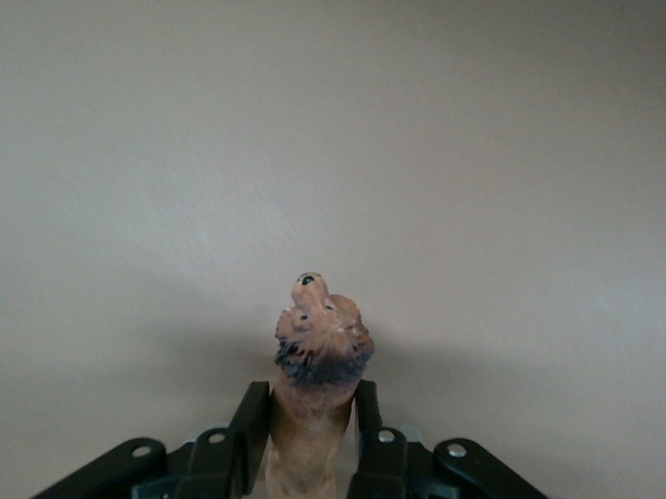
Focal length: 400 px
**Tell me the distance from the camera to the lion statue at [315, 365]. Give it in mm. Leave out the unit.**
132

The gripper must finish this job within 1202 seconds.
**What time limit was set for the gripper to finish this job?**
The time limit is 1202 seconds.

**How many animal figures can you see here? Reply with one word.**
One

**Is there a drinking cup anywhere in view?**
No, there's no cup.

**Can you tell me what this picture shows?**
A small tan-brown animal figure with a dark-edged mane is held between two black gripper fingers against a plain pale surface.

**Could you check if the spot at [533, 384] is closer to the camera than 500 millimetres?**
Yes

